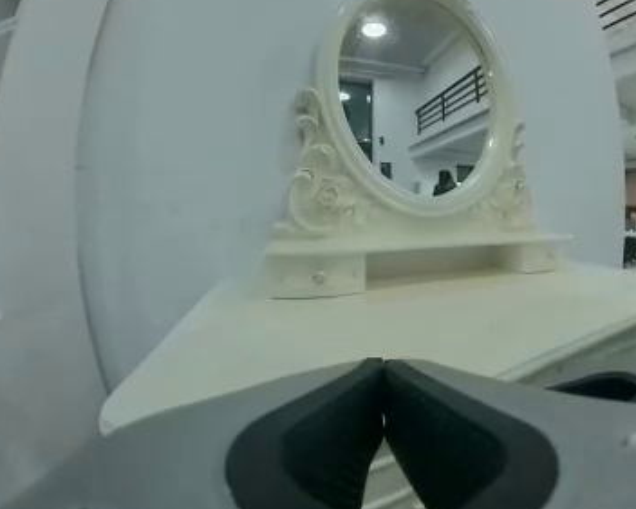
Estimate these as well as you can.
Checking: how far is the point at (555, 9) from my camera right now? (Unit: cm) A rough figure will do. Spell it out.
Fifty-five centimetres.
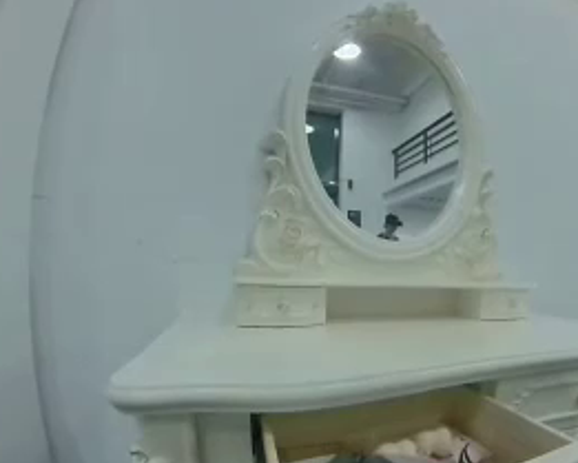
Checking: how far is the point at (483, 58) from my camera right now? (Unit: cm) A rough figure will do. Spell it out.
Ninety-one centimetres.
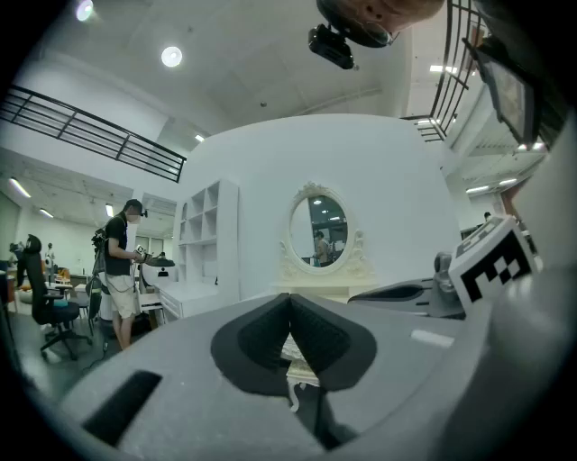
Checking: how far is the point at (176, 211) from my camera right now? (Unit: cm) A rough figure will do. Spell it out.
Two hundred forty centimetres.
